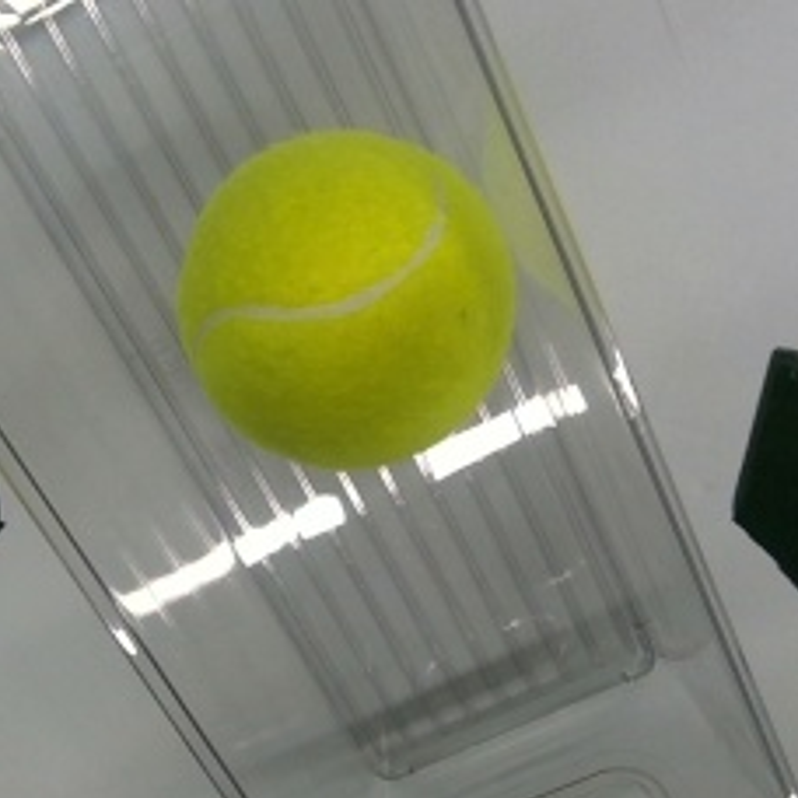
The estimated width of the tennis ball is 60 millimeters.
